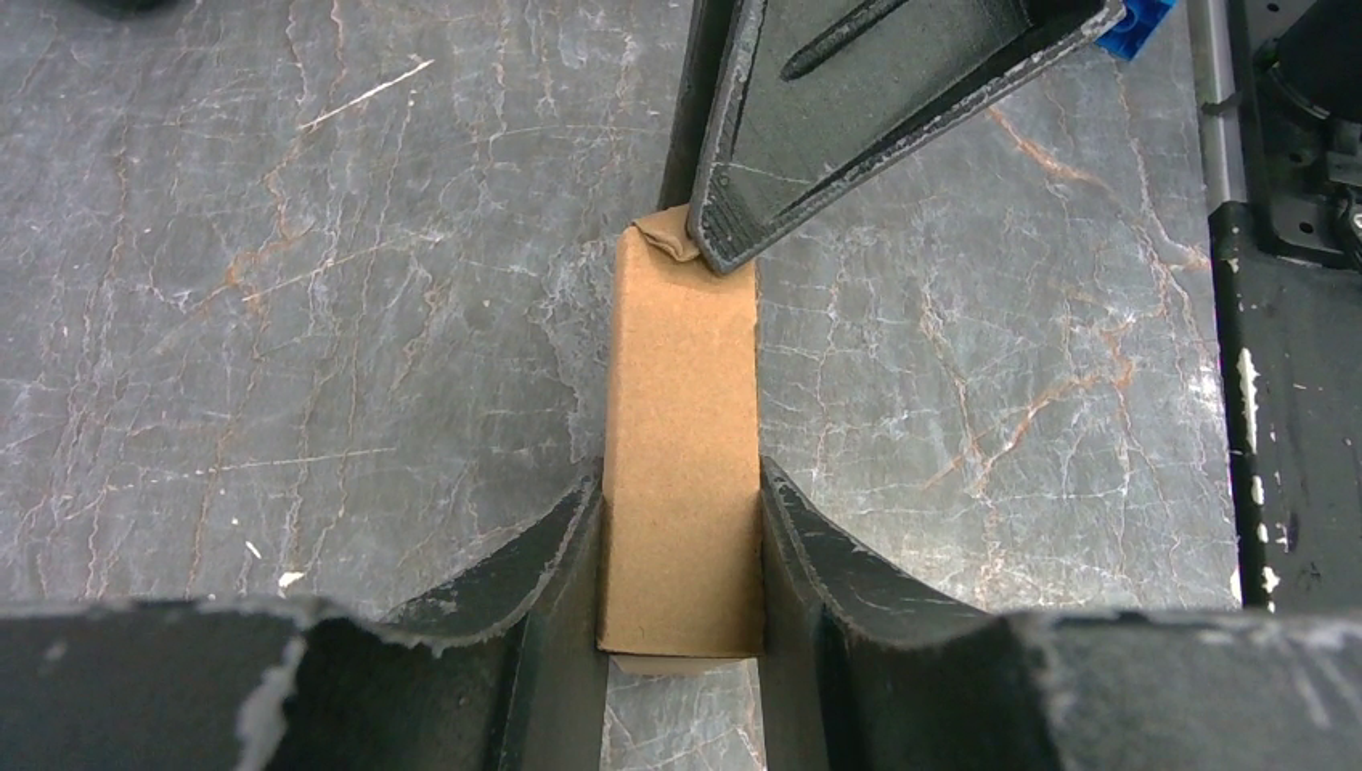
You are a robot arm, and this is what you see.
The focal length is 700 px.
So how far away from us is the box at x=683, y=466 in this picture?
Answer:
119 millimeters
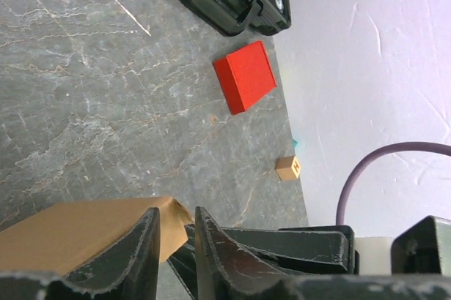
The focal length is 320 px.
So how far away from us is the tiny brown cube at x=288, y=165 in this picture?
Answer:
541 millimeters
